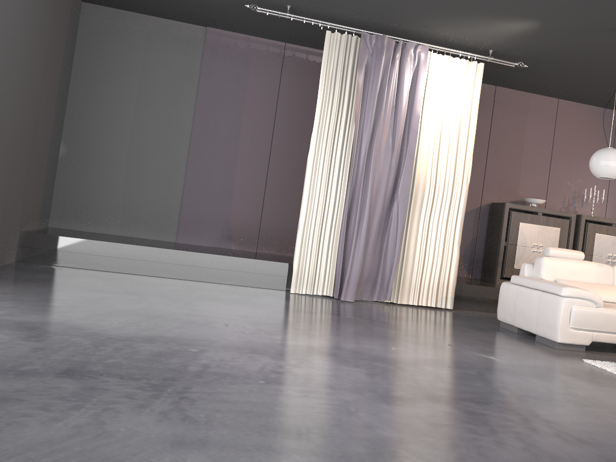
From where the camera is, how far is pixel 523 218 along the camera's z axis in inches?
278

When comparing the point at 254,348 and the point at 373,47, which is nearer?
the point at 254,348

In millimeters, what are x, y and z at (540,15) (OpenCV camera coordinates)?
(2191, -1784, 5021)

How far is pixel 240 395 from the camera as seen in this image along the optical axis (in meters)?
2.31

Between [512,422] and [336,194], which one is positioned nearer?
[512,422]

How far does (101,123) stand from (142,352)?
4.33m

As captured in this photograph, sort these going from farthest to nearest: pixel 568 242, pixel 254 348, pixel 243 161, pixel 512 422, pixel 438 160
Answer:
pixel 568 242 → pixel 243 161 → pixel 438 160 → pixel 254 348 → pixel 512 422

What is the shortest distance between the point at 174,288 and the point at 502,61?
4360 millimetres

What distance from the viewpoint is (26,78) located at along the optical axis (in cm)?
481

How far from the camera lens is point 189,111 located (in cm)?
659

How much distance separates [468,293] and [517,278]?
1.20 meters

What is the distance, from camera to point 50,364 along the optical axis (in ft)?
7.79

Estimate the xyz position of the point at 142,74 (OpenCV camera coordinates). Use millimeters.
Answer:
(-2007, -1584, 6475)

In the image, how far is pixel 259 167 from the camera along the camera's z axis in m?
6.74

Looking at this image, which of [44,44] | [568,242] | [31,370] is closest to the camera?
[31,370]

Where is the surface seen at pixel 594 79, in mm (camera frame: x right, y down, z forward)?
(3539, -1553, 6592)

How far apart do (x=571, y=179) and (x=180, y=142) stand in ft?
18.0

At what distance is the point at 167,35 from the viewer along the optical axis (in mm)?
6533

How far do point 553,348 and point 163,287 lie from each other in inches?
135

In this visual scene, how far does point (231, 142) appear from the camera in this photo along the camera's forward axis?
667 cm

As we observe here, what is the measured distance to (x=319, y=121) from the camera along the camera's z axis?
5.72 metres

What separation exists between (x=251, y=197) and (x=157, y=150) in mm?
1278

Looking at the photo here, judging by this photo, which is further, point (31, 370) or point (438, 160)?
point (438, 160)
